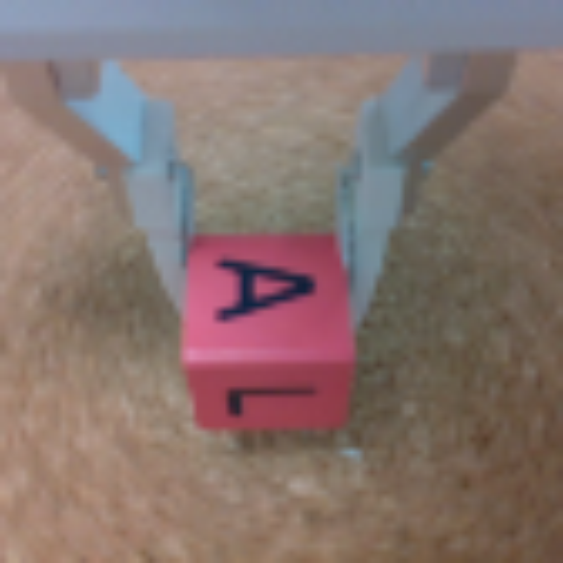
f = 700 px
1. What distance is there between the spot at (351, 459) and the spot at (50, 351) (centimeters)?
9.5 cm
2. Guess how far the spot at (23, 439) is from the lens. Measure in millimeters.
193 mm
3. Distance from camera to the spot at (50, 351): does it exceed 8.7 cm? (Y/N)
Y
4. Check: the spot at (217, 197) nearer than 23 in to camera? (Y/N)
Y
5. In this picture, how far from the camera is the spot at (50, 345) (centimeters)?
21.3 cm
